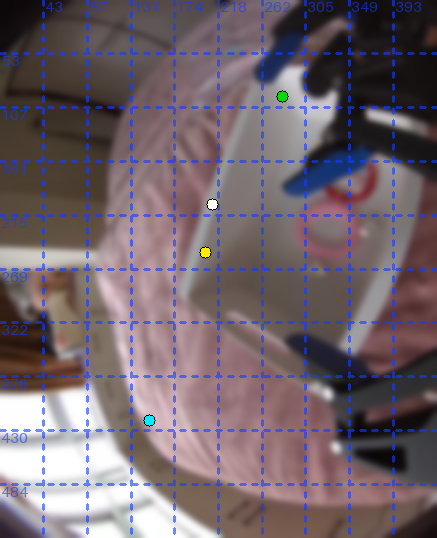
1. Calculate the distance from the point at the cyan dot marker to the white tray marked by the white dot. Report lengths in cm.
61.8
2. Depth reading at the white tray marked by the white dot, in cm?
19.7
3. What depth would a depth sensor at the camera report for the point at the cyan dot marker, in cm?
45.0
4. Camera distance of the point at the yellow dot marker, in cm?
21.3
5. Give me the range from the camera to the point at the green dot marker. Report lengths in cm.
18.5
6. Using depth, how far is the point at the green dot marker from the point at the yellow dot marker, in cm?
21.7
